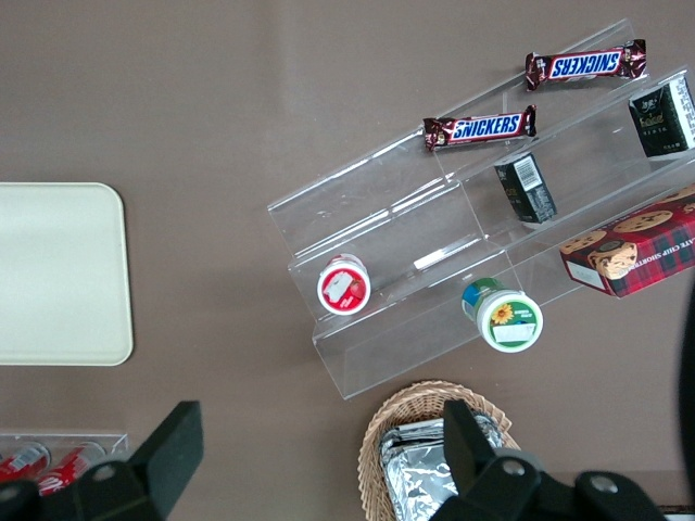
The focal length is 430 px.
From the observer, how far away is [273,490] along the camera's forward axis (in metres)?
0.638

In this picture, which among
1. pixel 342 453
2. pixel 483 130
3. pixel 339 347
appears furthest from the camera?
pixel 342 453

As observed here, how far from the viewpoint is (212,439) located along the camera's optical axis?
63.0 centimetres

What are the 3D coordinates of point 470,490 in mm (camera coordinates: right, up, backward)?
(26, -52, -97)

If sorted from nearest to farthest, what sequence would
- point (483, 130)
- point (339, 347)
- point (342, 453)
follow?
point (483, 130) < point (339, 347) < point (342, 453)

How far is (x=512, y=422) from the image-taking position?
61.5cm

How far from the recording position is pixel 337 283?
1.350 feet

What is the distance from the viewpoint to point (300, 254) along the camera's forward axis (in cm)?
57.5

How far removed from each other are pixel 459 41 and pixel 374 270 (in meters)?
0.305

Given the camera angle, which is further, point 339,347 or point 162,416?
point 162,416

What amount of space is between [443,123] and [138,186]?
40.0 centimetres

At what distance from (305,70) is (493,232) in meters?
0.320

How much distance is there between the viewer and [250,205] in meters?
0.570

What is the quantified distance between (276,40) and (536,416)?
61.6 centimetres

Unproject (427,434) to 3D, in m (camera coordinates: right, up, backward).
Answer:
(0.095, -0.230, -0.560)

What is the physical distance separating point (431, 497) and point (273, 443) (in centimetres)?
23.4

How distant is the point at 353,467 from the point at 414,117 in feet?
1.637

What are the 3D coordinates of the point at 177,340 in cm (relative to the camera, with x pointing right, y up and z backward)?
(-24.7, -11.6, -60.4)

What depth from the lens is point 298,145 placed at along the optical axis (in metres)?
0.556

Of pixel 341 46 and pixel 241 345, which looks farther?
pixel 241 345

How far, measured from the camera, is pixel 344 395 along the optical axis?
48.1 cm

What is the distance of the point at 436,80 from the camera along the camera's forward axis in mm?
541

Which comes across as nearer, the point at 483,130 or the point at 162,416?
the point at 483,130
